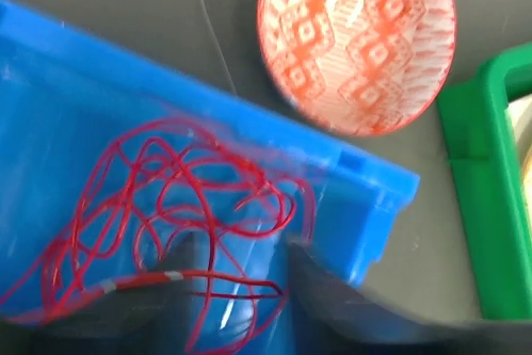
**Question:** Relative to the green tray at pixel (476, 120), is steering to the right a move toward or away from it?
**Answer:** Toward.

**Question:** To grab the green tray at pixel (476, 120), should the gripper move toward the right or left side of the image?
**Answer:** Right.

